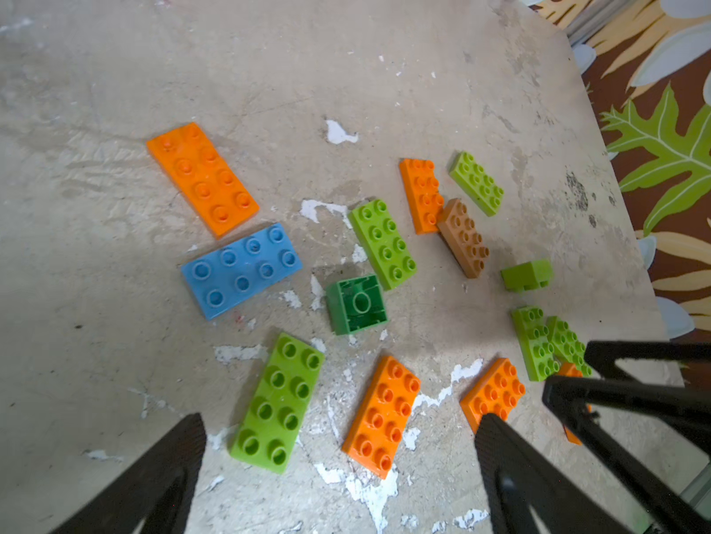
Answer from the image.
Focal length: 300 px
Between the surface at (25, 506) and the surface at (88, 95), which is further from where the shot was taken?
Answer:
surface at (88, 95)
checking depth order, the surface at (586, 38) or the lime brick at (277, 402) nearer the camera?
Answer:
lime brick at (277, 402)
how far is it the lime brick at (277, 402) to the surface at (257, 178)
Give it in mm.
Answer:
134
